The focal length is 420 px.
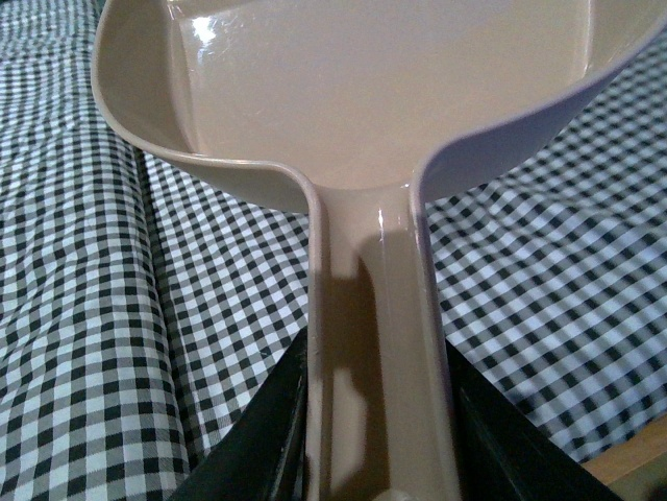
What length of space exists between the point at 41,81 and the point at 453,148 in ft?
2.741

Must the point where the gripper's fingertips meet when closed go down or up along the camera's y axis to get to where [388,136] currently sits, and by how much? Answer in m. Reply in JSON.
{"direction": "up", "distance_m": 0.072}

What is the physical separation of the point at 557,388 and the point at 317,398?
0.991 ft

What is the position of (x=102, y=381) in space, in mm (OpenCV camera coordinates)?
(-167, 91, 300)

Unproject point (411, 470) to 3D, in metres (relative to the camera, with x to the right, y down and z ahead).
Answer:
(0.015, 0.040, 0.077)

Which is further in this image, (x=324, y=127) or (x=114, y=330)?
(x=114, y=330)

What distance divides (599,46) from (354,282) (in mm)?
140

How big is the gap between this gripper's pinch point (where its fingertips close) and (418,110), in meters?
0.116

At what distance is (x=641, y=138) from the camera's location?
1.532ft

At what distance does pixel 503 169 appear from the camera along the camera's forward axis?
120 millimetres

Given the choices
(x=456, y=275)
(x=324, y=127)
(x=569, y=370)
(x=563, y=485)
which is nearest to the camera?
(x=563, y=485)

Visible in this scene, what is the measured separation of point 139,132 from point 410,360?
0.441 feet

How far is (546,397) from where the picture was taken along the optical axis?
1.024 ft

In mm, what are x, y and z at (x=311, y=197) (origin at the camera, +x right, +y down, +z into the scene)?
(-5, -14, 100)

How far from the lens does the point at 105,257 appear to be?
0.401 metres

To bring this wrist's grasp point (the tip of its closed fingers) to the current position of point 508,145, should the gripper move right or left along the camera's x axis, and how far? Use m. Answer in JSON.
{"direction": "right", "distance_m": 0.036}

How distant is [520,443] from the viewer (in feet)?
0.221

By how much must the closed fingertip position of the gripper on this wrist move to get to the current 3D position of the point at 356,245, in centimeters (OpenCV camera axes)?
(-0.3, -2.4, 0.1)

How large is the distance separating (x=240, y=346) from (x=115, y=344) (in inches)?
4.21

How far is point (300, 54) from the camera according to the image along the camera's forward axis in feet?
0.661

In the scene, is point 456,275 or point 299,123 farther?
point 456,275

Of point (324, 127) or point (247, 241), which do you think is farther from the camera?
point (247, 241)

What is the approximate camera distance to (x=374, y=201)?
0.107 meters

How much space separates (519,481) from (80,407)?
0.307 metres

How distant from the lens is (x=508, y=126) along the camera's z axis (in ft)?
0.316

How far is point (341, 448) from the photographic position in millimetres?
80

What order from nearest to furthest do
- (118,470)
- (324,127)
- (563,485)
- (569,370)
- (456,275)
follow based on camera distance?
(563,485) → (324,127) → (118,470) → (569,370) → (456,275)
